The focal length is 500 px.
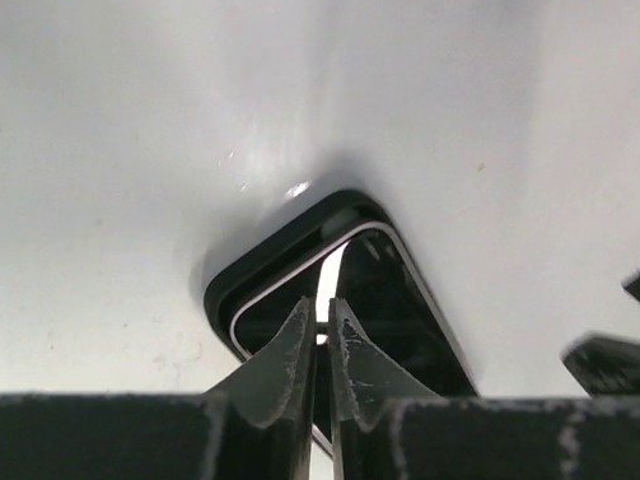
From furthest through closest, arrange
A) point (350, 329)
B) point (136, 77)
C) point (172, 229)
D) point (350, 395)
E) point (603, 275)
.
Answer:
point (603, 275) → point (172, 229) → point (136, 77) → point (350, 329) → point (350, 395)

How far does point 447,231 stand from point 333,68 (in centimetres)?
8.4

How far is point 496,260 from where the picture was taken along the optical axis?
0.741ft

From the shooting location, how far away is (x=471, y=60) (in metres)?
0.18

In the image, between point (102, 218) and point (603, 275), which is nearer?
point (102, 218)

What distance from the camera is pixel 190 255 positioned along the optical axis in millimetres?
173

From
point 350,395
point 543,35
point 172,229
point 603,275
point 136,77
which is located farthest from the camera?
point 603,275

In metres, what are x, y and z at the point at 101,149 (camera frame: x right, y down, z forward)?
(-0.066, -0.027, 0.150)

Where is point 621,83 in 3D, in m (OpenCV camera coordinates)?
(0.129, -0.067, 0.211)

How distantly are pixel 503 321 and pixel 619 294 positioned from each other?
0.261ft

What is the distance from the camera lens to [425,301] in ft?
0.66

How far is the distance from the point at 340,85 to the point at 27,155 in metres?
0.10

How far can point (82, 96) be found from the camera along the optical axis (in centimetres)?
14.3

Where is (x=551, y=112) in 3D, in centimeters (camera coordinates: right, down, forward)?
(9.6, -5.2, 20.4)

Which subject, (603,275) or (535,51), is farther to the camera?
(603,275)

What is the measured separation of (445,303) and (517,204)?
0.05 metres

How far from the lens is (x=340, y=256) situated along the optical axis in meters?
0.18

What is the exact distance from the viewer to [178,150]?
15.8 centimetres

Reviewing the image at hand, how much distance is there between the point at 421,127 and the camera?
186 mm

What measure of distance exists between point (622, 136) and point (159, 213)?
203 mm

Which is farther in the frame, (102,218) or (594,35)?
(594,35)

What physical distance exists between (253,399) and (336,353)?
0.089ft

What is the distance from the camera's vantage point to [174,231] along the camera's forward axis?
6.61 inches
